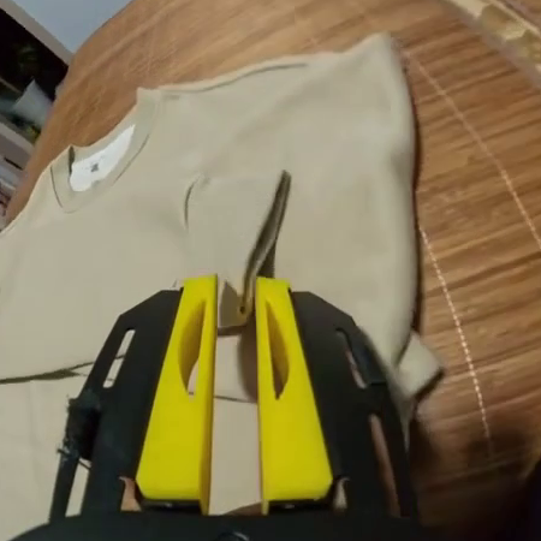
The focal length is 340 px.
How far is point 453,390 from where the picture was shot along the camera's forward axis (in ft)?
0.493

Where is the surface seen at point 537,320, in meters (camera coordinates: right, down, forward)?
(0.140, 0.023, 0.143)

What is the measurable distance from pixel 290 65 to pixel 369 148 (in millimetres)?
149

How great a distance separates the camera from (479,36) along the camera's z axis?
0.219 meters

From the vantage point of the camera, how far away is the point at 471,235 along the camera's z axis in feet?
0.574

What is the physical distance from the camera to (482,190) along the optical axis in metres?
0.180

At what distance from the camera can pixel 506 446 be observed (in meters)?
0.127

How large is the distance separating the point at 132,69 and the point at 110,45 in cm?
33.7

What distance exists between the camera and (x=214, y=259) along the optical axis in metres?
0.208

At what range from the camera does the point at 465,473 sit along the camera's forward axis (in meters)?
0.131

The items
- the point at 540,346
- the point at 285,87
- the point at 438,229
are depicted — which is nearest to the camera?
the point at 540,346

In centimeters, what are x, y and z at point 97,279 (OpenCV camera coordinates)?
(-16.5, 0.7, 29.4)

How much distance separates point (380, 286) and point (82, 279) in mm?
286

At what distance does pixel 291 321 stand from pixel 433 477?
0.121 metres

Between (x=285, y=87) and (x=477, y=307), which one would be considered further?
(x=285, y=87)

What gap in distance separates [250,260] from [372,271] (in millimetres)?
70

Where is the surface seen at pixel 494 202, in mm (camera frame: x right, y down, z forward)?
(133, -42, 174)

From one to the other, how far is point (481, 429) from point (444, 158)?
16.2 cm

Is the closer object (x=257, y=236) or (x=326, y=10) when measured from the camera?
(x=257, y=236)

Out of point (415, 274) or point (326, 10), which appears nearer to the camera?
point (415, 274)

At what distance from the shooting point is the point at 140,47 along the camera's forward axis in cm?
58.9

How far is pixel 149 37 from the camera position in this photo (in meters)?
0.589

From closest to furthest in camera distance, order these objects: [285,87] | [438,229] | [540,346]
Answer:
[540,346] → [438,229] → [285,87]
